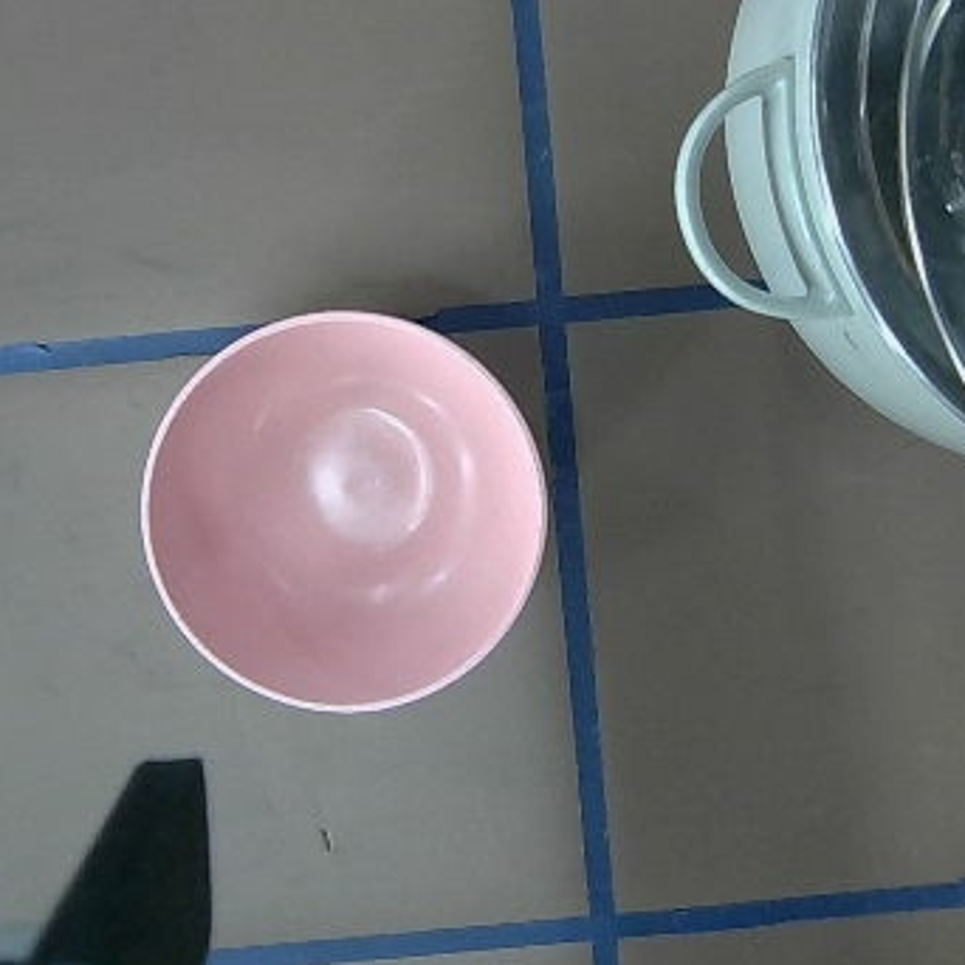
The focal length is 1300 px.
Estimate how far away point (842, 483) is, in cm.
48.4
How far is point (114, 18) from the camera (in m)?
0.473
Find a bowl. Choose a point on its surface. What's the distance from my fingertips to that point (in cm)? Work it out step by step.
Where the fingertips would meet: pixel (596, 786), depth: about 16.0 cm
Bowl: pixel (348, 509), depth: about 47.8 cm
Forward = object depth - fingertip depth = 47.8 - 16.0 = 31.8 cm
Right of the fingertips: about -6.7 cm
Down from the fingertips: about 1.4 cm
Total distance = sqrt(forward^2 + right^2 + down^2) = sqrt(31.8^2 + (-6.7)^2 + 1.4^2) = 32.5 cm
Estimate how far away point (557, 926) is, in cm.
49.8
